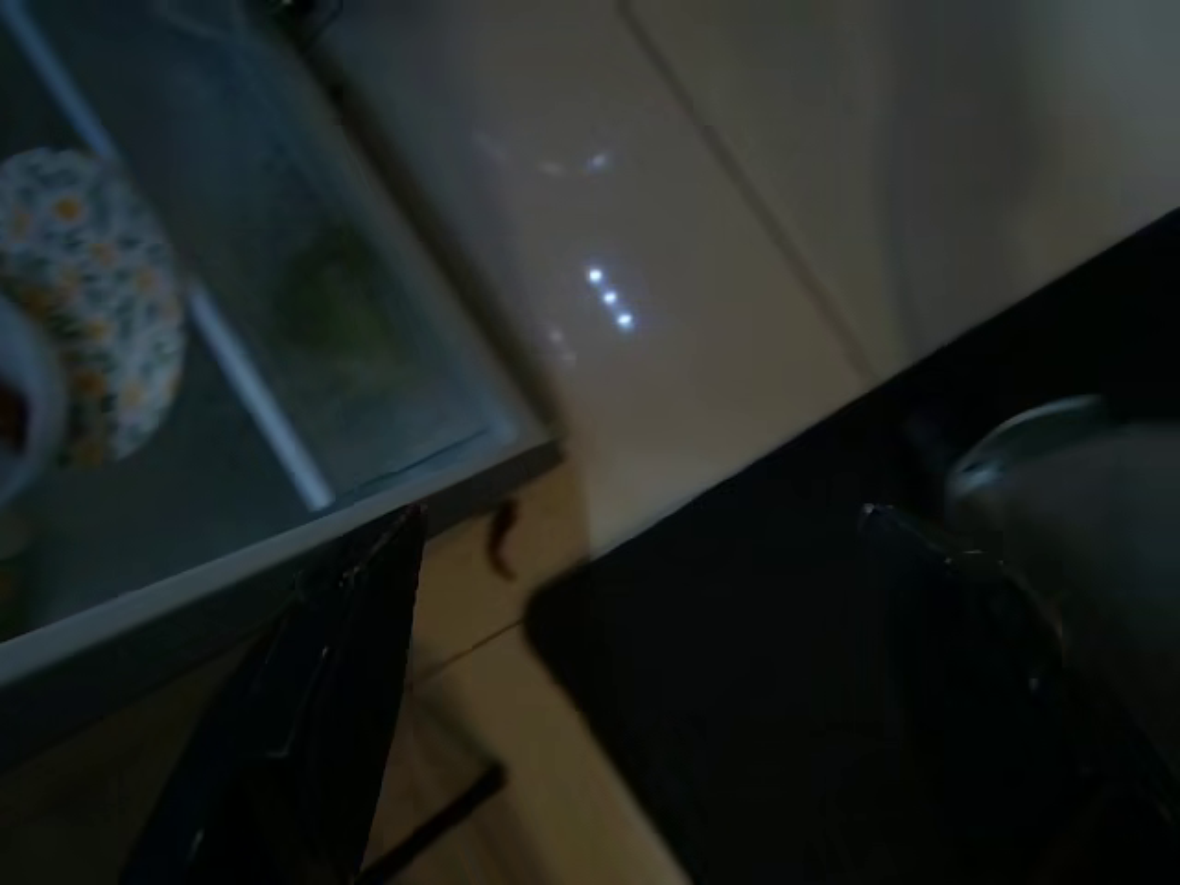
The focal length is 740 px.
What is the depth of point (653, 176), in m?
0.64
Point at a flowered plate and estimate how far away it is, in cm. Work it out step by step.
Location: (87, 262)
Opposite edges: (47, 150), (146, 438)
Span in the image = sqrt((146 - 47)^2 + (438 - 150)^2) = 305 px
True span: about 17.4 cm
Distance from the camera = focal length * true span / span in the image = 740 * 17.4 / 305 = 42.2 cm
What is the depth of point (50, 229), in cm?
43.5
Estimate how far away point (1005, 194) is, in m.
0.56
